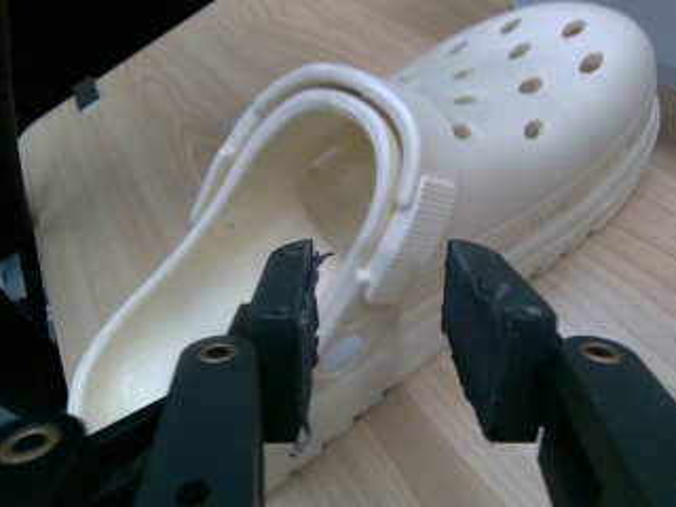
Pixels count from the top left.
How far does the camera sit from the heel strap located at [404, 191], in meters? 0.123 meters
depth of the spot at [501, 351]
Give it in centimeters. 7.4 centimeters
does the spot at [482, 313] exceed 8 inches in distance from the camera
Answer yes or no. no
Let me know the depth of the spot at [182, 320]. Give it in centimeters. 19.4 centimeters
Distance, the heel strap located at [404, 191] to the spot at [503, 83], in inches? 2.8 inches
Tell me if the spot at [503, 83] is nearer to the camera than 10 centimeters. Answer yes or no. no
